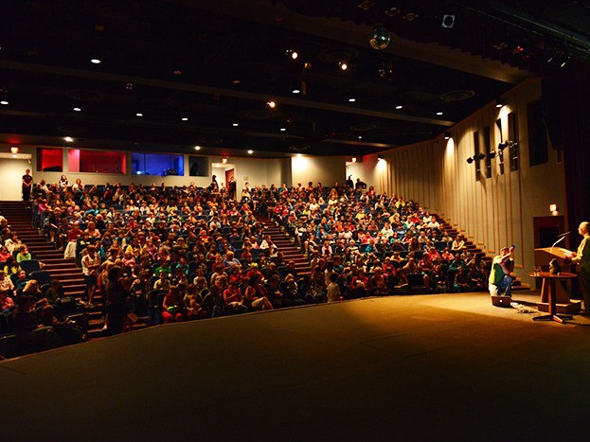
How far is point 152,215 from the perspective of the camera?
516 inches

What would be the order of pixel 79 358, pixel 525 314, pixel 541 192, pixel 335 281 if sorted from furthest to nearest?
pixel 541 192 > pixel 335 281 > pixel 525 314 > pixel 79 358

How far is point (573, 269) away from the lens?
23.5 ft

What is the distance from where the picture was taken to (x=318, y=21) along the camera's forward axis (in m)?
7.25

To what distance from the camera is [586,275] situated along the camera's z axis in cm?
549

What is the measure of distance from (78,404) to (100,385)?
41 cm

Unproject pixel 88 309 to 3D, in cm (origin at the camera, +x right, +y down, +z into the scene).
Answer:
(-349, 149, 769)

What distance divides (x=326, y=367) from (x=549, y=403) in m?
1.58

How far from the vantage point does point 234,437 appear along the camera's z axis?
7.76 ft

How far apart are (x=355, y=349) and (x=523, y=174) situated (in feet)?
27.1

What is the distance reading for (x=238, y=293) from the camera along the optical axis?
7060 mm

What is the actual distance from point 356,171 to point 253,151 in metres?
4.89

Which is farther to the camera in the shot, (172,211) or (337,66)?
(172,211)

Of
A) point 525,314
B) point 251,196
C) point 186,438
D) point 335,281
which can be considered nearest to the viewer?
point 186,438

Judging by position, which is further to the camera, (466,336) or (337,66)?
(337,66)

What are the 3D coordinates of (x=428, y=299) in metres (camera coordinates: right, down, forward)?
(2.30, 1.35, 7.75)

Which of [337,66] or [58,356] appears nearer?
[58,356]

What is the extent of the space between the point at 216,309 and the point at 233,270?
4.54 ft

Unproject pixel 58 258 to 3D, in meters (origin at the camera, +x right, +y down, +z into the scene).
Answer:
(-5.37, 0.86, 10.31)

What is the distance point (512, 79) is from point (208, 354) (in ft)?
30.9

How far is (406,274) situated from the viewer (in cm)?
927

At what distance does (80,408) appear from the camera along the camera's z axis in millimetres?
2896

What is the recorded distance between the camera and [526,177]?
1038cm
